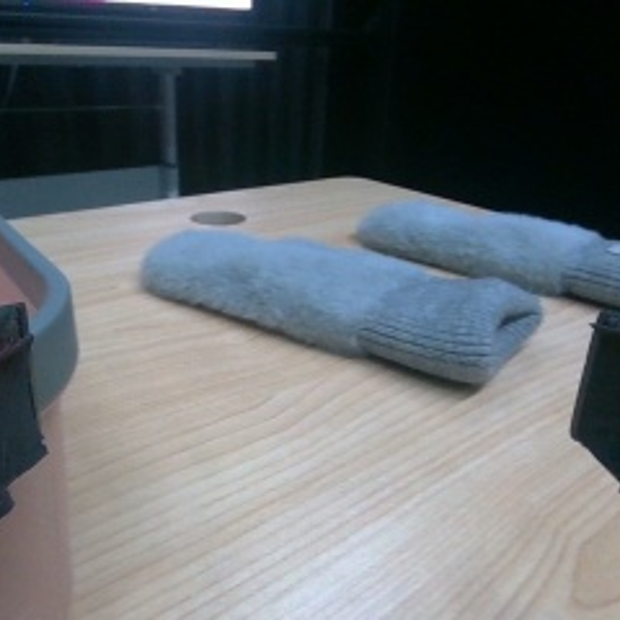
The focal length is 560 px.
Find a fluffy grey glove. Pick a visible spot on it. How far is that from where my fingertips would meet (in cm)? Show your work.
Where the fingertips would meet: pixel (301, 347), depth ~ 11.4 cm
Fluffy grey glove: pixel (350, 300), depth ~ 28.1 cm
Forward = object depth - fingertip depth = 28.1 - 11.4 = 16.7 cm
Right of the fingertips ~ 3.9 cm
Down from the fingertips ~ -1.2 cm
Straight-line distance = sqrt(forward**2 + right**2 + down**2) = sqrt(16.7**2 + 3.9**2 + (-1.2)**2) = 17.2 cm
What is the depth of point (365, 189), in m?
0.633
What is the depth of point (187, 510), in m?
0.182
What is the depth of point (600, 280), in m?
0.335
